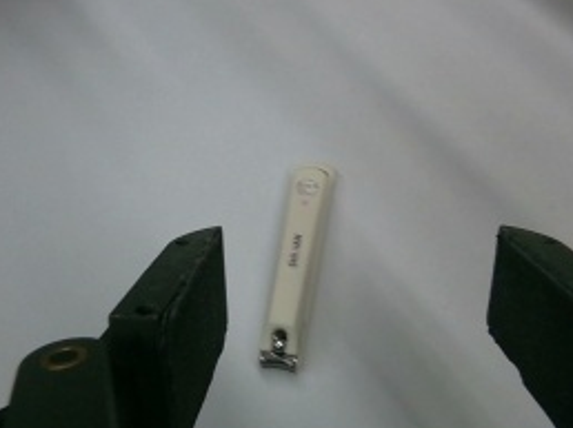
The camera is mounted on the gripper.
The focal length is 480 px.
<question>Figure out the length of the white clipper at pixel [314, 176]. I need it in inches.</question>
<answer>roughly 2.8 inches</answer>
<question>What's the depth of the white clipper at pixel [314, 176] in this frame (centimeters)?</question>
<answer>roughly 17.0 centimeters</answer>
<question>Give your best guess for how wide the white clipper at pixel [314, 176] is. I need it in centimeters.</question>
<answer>roughly 1.3 centimeters</answer>
